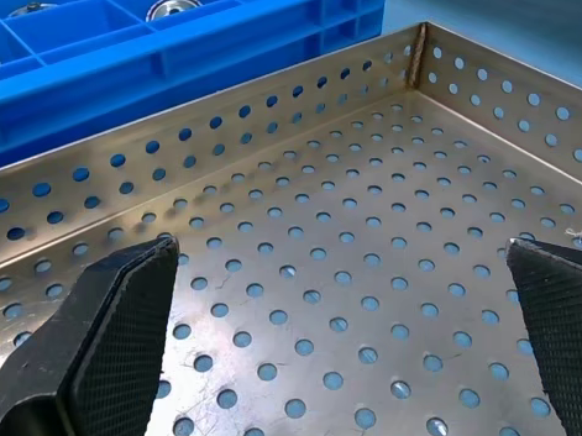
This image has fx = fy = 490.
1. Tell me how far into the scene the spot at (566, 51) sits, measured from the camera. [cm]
32.8 centimetres
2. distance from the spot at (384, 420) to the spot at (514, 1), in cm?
37.1 centimetres
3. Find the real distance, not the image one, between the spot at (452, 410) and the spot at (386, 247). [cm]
7.0 centimetres
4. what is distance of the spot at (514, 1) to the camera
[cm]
39.1 centimetres
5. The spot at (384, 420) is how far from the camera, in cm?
15.0 centimetres
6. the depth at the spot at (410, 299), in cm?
18.3 centimetres
